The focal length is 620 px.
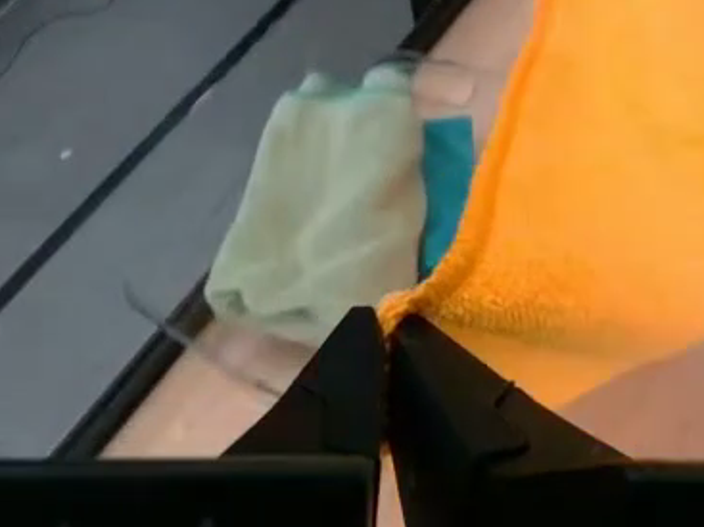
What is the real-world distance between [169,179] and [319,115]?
156.0cm

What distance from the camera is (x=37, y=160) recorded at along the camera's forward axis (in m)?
2.11

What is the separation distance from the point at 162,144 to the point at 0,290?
660mm

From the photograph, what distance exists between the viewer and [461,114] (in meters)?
0.55

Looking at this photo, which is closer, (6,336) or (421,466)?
(421,466)

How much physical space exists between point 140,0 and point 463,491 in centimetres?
288.1

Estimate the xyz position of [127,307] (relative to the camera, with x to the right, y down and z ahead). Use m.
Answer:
(-0.602, 0.117, 1.640)

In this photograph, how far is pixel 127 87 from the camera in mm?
2221

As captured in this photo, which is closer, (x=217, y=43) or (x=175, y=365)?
(x=175, y=365)

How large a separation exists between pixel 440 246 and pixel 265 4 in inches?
85.38

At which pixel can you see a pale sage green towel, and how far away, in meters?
[323,209], 0.406 meters

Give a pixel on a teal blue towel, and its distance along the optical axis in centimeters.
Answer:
[447,192], 42.7 centimeters

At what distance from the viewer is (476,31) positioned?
1.977ft

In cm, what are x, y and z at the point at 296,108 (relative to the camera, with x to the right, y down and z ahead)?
(-4.0, -11.2, 44.1)

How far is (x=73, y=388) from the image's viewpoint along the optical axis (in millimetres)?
1536

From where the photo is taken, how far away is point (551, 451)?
6.3 centimetres

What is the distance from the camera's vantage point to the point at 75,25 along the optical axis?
2.56m

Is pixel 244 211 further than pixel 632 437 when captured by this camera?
Yes

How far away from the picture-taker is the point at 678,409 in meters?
0.37
